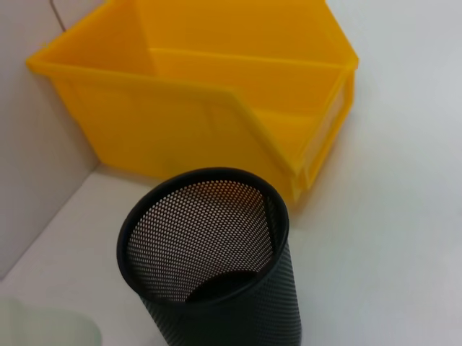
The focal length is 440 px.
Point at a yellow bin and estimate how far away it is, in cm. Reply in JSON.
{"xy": [217, 108], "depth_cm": 27.2}
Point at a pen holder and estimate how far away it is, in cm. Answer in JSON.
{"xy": [210, 267], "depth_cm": 28.7}
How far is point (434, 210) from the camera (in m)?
0.31
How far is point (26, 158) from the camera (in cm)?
35.0
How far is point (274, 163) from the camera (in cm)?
28.1
